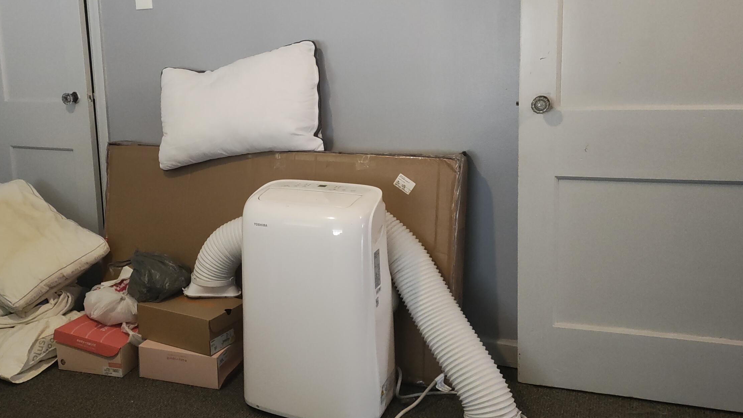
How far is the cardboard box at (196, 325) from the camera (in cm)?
251.7
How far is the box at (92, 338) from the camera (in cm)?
262.0
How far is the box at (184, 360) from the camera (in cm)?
249.9
